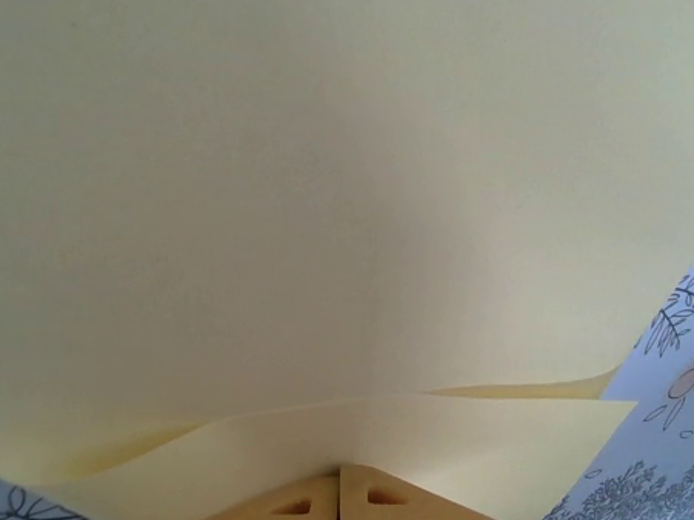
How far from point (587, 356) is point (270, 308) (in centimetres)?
6.5

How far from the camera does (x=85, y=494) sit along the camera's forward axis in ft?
0.23

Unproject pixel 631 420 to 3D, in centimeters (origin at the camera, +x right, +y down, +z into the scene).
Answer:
(6.2, 3.5, 13.4)

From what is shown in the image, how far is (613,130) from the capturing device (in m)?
0.08

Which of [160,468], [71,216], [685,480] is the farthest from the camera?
[685,480]

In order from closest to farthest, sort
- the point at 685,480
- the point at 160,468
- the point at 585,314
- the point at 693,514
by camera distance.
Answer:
the point at 160,468
the point at 585,314
the point at 685,480
the point at 693,514

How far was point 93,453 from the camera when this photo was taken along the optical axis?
0.07m

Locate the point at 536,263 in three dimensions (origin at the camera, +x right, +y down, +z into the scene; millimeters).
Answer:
(26, 1, 85)

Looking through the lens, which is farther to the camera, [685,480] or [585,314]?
[685,480]

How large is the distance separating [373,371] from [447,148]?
0.103 feet

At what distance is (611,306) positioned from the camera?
102 mm

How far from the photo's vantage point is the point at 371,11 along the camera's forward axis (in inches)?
2.13

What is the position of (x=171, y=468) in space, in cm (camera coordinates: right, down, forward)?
(-2.1, 2.6, 7.3)

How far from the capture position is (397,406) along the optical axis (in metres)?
0.09

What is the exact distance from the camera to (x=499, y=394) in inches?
3.89

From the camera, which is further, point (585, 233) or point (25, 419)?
point (585, 233)

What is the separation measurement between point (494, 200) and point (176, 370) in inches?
1.67

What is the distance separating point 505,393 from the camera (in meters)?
0.10

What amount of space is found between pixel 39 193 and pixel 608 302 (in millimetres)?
87

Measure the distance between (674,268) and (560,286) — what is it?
0.03 metres

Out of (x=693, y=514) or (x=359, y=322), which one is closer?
(x=359, y=322)

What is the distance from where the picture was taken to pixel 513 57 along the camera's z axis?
0.212 ft

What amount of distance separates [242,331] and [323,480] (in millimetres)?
31
